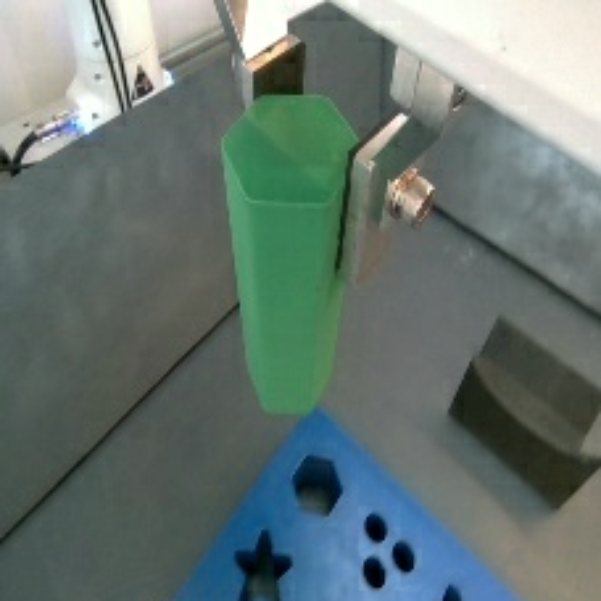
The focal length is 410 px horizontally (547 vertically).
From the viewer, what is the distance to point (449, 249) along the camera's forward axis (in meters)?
0.589

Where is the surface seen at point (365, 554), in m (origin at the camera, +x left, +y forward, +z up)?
(-0.051, 0.328, -0.151)

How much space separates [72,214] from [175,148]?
0.126 m

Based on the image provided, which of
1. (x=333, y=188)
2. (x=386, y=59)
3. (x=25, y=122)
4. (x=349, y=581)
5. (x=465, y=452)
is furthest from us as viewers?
(x=25, y=122)

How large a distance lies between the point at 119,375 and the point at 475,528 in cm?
37.1

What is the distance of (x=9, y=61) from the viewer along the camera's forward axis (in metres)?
0.721

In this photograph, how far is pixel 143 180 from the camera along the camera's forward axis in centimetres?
44.4

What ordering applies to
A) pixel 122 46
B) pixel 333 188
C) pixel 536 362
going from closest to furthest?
1. pixel 333 188
2. pixel 536 362
3. pixel 122 46

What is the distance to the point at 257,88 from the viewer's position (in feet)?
0.436

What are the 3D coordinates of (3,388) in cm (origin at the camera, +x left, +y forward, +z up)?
(26.7, 35.9, -6.0)

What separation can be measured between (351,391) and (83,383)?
28.1 cm

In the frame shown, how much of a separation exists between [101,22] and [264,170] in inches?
19.73

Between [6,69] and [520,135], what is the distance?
0.863 metres

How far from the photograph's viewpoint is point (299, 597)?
12.22 inches

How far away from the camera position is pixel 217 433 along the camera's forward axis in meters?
0.430

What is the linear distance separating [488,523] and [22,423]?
442 mm

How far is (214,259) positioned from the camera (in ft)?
1.621

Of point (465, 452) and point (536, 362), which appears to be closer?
point (465, 452)

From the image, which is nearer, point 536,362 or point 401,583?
point 401,583

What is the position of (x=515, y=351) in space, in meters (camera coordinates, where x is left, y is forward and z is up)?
(-0.243, 0.472, -0.044)

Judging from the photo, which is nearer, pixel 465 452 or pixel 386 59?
pixel 465 452

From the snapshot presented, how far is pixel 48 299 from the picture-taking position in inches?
15.13

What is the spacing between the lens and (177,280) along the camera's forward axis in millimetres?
466
